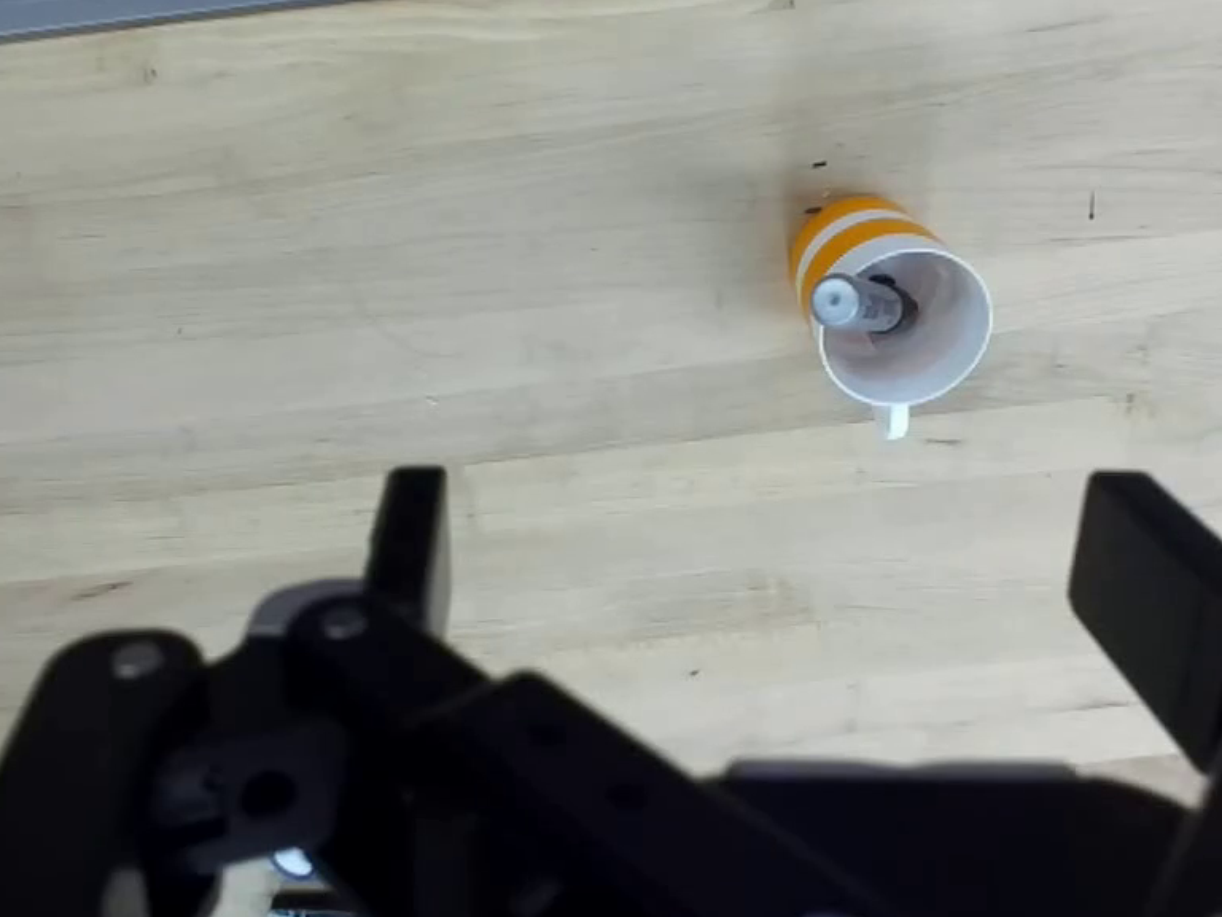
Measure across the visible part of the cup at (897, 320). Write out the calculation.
True size ~ 10.1 cm
Endpoints: (799, 228), (962, 381)
Apparent size = sqrt((962 - 799)**2 + (381 - 228)**2) = 224 px
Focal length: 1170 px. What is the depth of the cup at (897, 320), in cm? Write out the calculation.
Depth = focal length * true size / apparent size = 1170 * 10.1 / 224 = 52.8 cm
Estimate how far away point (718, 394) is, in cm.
59.3
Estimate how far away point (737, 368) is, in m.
0.587
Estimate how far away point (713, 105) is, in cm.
52.7
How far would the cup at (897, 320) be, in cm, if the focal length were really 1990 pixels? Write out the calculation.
Depth = focal length * true size / apparent size = 1990 * 10.1 / 224 = 89.7 cm
